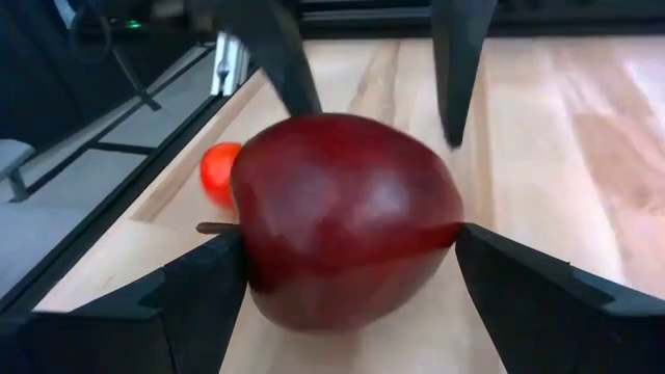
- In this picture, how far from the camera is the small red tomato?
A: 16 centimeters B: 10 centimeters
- A
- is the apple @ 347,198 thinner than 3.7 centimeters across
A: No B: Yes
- A
